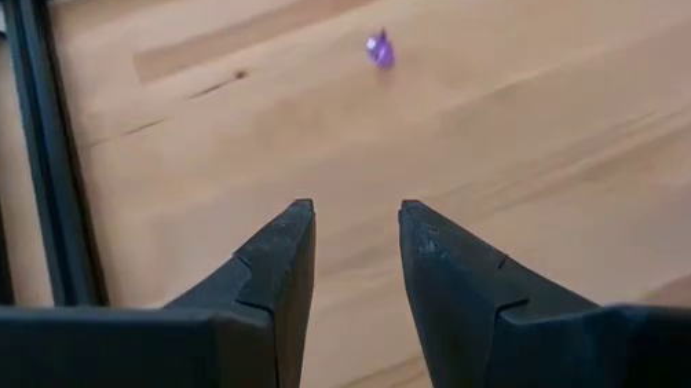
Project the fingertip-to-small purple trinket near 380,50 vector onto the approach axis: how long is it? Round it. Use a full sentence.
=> Counting only the direction the gripper points, the small purple trinket near 380,50 is ahead of the jaw tips by 20 cm.
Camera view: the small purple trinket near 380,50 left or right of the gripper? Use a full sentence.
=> The side of the gripper that the small purple trinket near 380,50 is on is the right.
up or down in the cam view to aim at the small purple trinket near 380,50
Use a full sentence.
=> As shown by the wrist cam, the gripper reaches the small purple trinket near 380,50 in aim by moving up.
